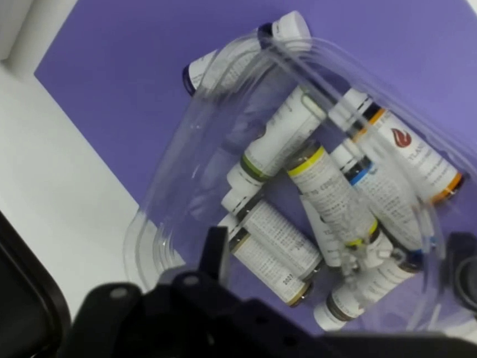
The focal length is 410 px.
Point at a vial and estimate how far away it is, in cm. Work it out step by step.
Position in the image: (274, 232)
Edge pixels: (231, 190), (316, 272)
Size in the image = √((316 - 231)² + (272 - 190)²) = 118 px
Physical size ≈ 7.7 cm
Distance from the camera = focal length · physical size / size in the image = 410 · 7.7 / 118 = 26.8 cm
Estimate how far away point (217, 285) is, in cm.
11.4
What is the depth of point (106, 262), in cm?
37.8
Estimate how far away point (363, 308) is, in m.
0.254
